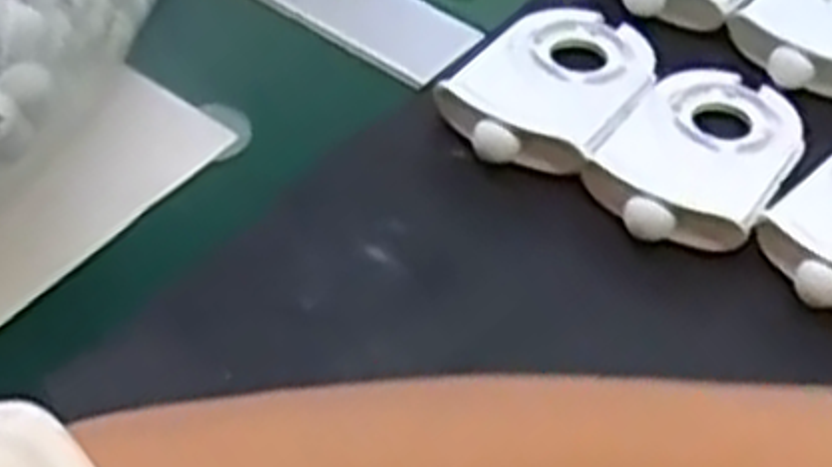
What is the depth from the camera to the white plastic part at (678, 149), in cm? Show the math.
Edge pixels: (769, 87), (635, 239)
True span across the line of sight ~ 6.8 cm
Apparent span = sqrt((769 - 635)**2 + (239 - 87)**2) = 203 px
Focal length ~ 1440 px
Distance = focal length * true span / apparent span = 1440 * 6.8 / 203 = 48.2 cm
